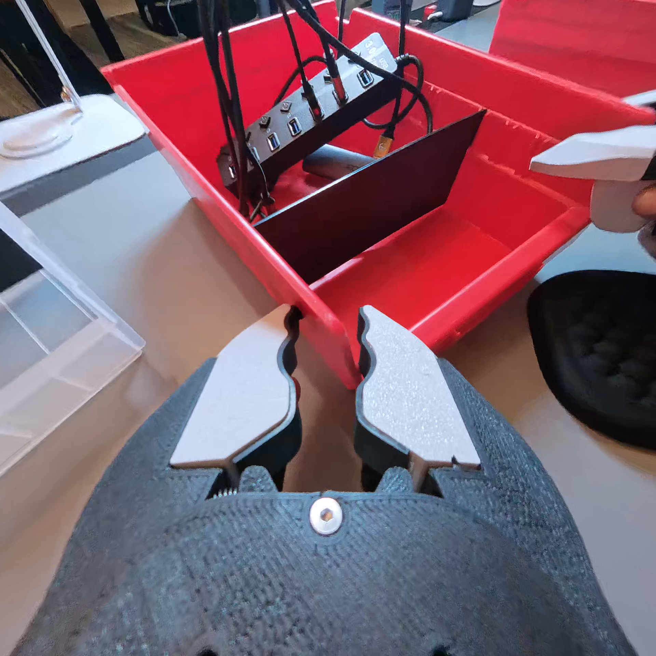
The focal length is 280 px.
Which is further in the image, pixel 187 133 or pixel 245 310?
pixel 187 133

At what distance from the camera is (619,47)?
1.143 ft

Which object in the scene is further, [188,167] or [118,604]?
[188,167]

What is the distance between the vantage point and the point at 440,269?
22.8 cm

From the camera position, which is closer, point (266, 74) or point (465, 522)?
point (465, 522)

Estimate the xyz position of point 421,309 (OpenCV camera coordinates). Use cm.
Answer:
(7.1, -1.4, 21.0)

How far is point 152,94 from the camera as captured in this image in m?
0.22

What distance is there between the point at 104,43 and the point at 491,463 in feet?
7.14

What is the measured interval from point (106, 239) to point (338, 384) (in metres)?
0.26

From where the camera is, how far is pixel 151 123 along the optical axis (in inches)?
6.66

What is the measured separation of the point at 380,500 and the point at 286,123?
0.26 meters

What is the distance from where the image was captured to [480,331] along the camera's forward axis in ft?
0.67

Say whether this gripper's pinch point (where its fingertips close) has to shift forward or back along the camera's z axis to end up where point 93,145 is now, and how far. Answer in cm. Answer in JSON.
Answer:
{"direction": "forward", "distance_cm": 19.3}

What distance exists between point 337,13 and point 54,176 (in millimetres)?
345

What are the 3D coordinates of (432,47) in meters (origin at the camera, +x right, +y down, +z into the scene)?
(0.079, -0.213, 0.209)

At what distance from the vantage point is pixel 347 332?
7.97 inches

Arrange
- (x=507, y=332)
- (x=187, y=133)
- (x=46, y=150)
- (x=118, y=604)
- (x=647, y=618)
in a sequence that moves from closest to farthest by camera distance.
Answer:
1. (x=118, y=604)
2. (x=647, y=618)
3. (x=507, y=332)
4. (x=187, y=133)
5. (x=46, y=150)

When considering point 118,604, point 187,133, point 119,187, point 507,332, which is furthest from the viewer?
point 119,187

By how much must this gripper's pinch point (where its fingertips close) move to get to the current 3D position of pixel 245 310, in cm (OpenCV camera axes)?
(-6.5, -0.5, 7.3)

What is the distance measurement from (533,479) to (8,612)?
0.771 ft

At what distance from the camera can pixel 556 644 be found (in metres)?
0.04

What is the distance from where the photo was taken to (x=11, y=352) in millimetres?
202

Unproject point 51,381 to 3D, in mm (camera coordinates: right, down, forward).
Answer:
(-149, 29, 148)

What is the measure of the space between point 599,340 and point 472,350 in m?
0.07

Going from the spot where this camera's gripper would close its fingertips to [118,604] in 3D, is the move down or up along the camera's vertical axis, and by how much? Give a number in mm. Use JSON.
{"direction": "down", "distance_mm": 49}

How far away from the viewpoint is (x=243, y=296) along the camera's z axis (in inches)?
8.82

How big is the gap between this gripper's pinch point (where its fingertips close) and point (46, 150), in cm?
43.3
